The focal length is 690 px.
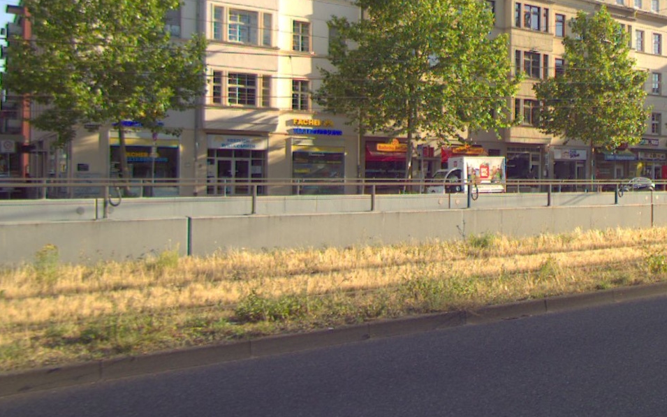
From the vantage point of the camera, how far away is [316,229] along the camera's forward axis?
10941 mm

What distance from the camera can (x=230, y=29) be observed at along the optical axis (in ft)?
158

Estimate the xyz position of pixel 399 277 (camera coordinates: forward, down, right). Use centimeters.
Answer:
(803, 77, 77)

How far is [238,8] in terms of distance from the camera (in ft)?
133

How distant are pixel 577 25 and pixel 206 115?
2427 centimetres

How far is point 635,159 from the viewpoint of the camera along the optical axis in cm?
5444

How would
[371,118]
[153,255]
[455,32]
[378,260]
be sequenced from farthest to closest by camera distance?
[371,118], [455,32], [378,260], [153,255]

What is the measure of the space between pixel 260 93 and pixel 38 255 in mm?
33504

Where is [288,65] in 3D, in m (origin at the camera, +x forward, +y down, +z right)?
(41.61, -8.18, -2.59)

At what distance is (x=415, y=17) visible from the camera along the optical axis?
34313 millimetres

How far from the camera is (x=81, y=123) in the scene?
37292mm

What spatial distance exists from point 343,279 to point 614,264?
3540mm

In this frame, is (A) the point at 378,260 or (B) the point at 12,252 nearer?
(B) the point at 12,252

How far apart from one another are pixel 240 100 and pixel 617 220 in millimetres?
28720

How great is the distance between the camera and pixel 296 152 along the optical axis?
155 feet

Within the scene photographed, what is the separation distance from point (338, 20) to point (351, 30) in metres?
1.24

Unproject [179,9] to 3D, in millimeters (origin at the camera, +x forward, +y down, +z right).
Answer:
(38906, -10383, -8159)

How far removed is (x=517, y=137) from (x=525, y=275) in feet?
143

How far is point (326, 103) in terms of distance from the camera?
36.3 m

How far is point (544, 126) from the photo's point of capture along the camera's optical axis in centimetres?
4404

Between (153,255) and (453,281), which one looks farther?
(153,255)

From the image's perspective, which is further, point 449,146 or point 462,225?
point 449,146

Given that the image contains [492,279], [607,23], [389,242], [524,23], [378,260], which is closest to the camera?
[492,279]
